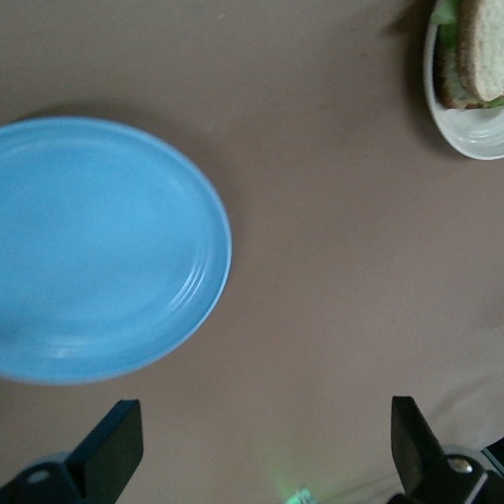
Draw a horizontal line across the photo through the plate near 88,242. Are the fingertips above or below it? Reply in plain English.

In the photo, the fingertips are below the plate near 88,242.

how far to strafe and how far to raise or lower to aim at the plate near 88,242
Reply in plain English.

Needs 0.135m to the left and 0.054m up to point at the plate near 88,242.

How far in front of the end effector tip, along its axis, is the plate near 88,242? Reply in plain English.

Close to 0.133m.

